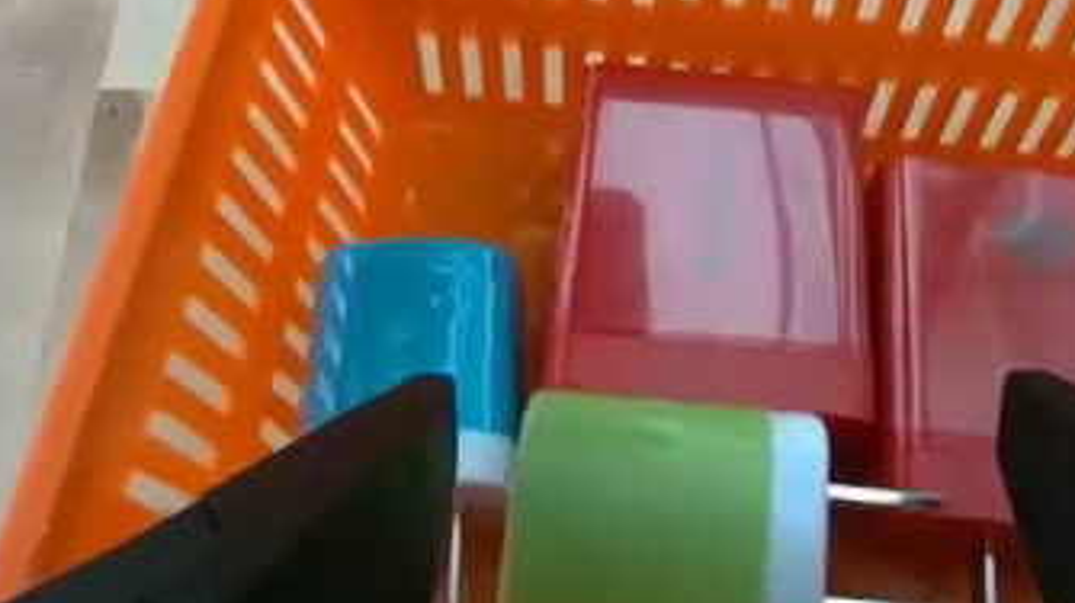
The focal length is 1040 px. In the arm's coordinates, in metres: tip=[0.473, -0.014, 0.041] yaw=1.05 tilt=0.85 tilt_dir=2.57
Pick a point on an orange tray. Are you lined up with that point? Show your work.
Orange tray: at (1070, 30)
Where the gripper would land, going straight down: (729, 426)
Offset right in the image ≈ 0.057 m
Offset up in the image ≈ 0.069 m
Image right, in the arm's axes = (cos(yaw), sin(yaw)) = (cos(1.05), sin(1.05)) = (0.498, 0.867)
Image up, in the arm's axes = (-sin(yaw), cos(yaw)) = (-0.867, 0.498)
Move = offset right × image right + offset up × image up = 0.057 × (0.498, 0.867) + 0.069 × (-0.867, 0.498) = (-0.031, 0.084) m
Goal = tip + move = (0.473, -0.014) + (-0.031, 0.084) = (0.442, 0.070) m
Distance to move = √((-0.031)² + 0.084²) = 0.090 m
Lined up (within 0.02 m)? 0.090 ≥ 0.02, so no
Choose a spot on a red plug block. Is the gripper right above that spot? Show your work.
Red plug block: at (713, 248)
Where the gripper would land, going straight down: (729, 426)
Offset right in the image ≈ 0.001 m
Offset up in the image ≈ 0.032 m
Image right, in the arm's axes = (cos(yaw), sin(yaw)) = (cos(1.05), sin(1.05)) = (0.498, 0.867)
Image up, in the arm's axes = (-sin(yaw), cos(yaw)) = (-0.867, 0.498)
Move = offset right × image right + offset up × image up = 0.001 × (0.498, 0.867) + 0.032 × (-0.867, 0.498) = (-0.027, 0.017) m
Goal = tip + move = (0.473, -0.014) + (-0.027, 0.017) = (0.446, 0.003) m
Distance to move = √((-0.027)² + 0.017²) = 0.032 m
Lined up (within 0.02 m)? 0.032 ≥ 0.02, so no
